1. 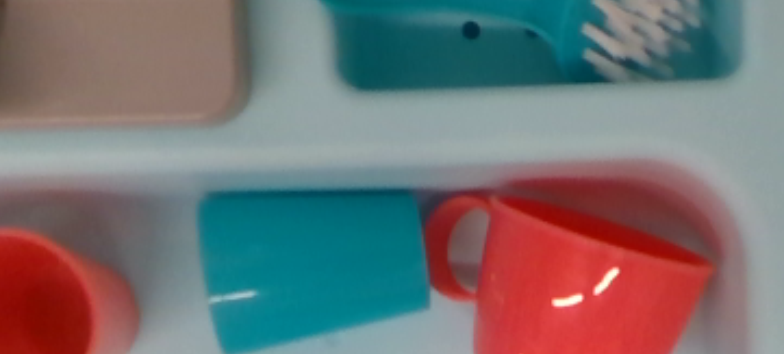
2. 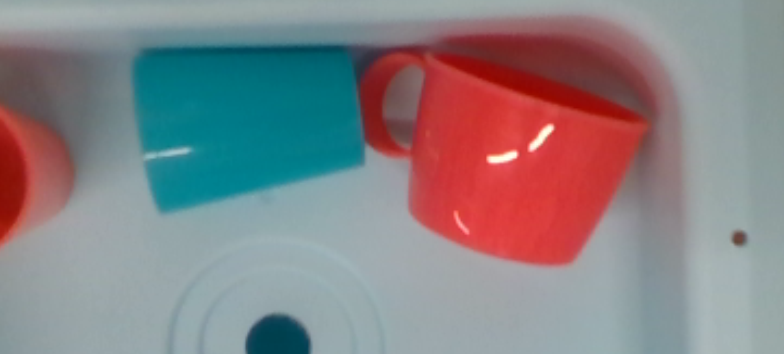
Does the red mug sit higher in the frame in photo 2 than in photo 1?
yes
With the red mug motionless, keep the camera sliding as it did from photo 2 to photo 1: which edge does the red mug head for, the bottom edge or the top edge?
the bottom edge
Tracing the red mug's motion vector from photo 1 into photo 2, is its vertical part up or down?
up
